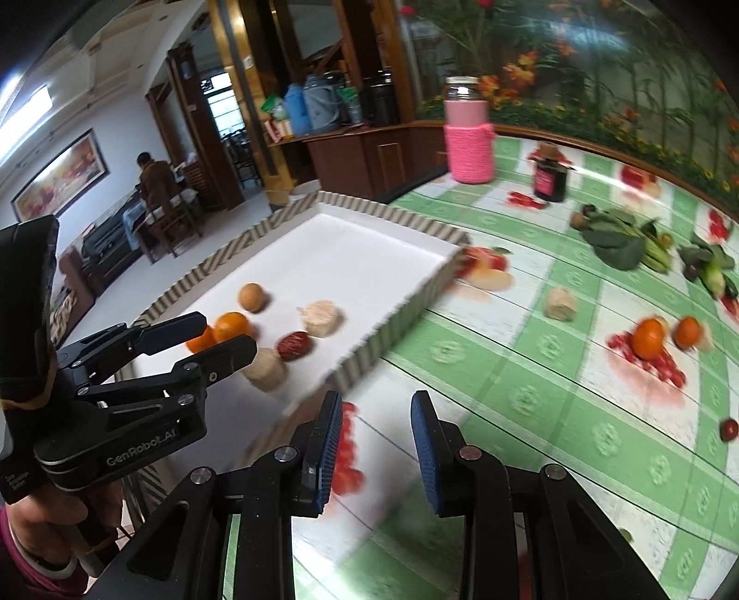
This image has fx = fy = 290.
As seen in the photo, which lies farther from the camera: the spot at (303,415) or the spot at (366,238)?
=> the spot at (366,238)
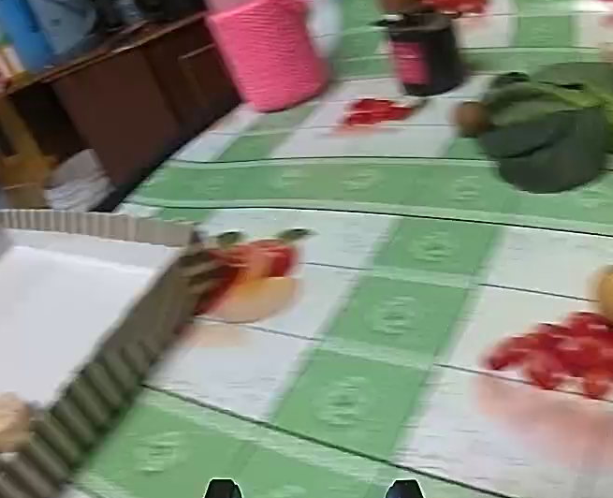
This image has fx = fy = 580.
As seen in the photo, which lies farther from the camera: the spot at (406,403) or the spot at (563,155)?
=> the spot at (563,155)
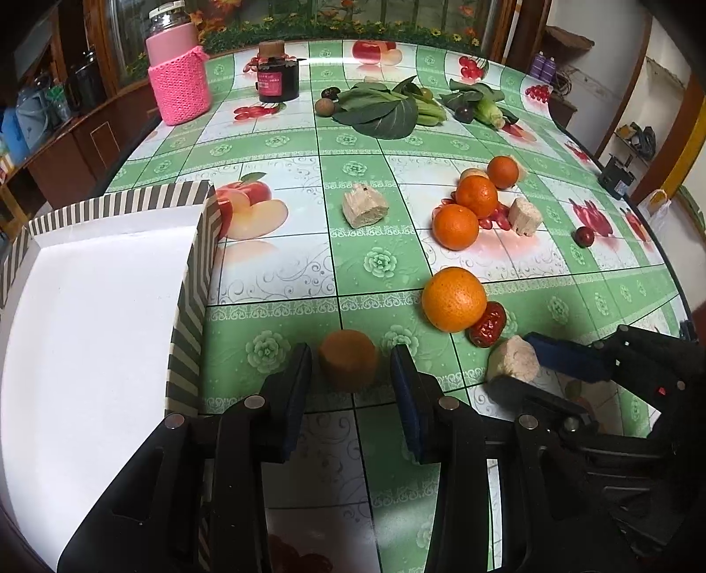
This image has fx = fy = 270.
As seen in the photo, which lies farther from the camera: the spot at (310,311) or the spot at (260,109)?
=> the spot at (260,109)
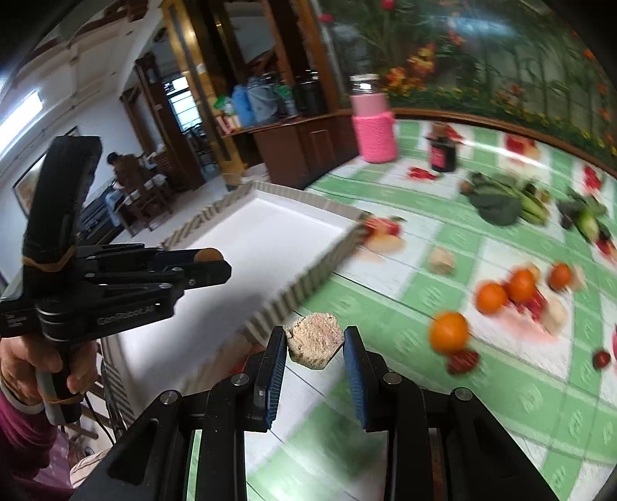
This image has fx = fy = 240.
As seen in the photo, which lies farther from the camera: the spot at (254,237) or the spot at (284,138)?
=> the spot at (284,138)
